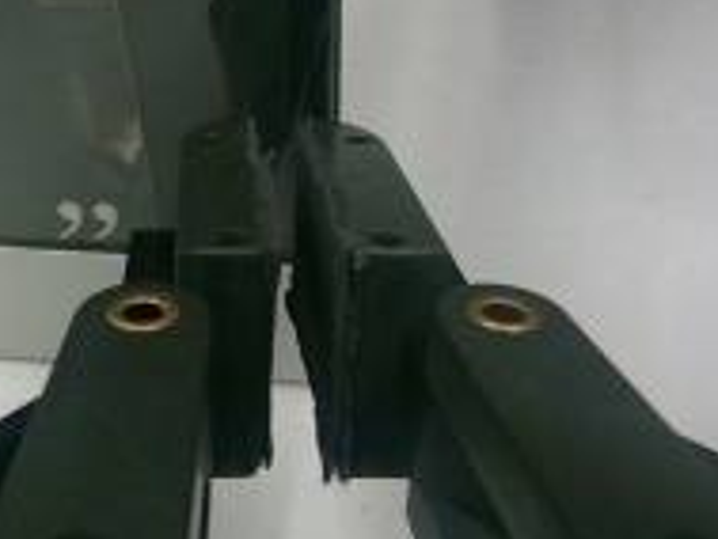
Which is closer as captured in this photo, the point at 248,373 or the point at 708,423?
the point at 248,373

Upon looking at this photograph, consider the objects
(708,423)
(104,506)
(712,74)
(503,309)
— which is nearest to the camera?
(104,506)

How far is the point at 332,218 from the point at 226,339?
0.017m

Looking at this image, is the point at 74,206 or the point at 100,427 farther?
the point at 74,206

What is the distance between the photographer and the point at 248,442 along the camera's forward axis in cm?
8.7

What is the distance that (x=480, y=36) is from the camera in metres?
0.187

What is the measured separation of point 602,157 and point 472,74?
3.2cm

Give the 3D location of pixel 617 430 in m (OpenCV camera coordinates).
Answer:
(0.019, 0.012, 0.066)

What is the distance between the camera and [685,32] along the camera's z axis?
0.188 meters

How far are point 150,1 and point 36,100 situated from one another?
0.068 ft

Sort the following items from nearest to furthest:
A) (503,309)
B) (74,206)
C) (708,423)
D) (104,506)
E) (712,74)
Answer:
1. (104,506)
2. (503,309)
3. (74,206)
4. (708,423)
5. (712,74)

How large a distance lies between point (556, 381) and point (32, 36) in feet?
0.224

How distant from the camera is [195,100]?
98 millimetres

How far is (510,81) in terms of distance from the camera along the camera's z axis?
18.0 cm

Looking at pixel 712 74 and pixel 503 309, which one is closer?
pixel 503 309

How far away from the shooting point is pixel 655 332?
0.494 feet

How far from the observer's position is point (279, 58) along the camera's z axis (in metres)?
0.093

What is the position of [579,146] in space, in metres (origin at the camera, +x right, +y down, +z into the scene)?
(0.043, -0.025, 0.171)

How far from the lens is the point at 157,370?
6.8cm

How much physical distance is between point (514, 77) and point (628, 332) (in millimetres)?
61

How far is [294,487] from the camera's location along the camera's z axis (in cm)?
13.5

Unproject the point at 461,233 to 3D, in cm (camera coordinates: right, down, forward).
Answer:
(1.8, -0.7, 16.0)

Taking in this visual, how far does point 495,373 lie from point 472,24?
134 millimetres
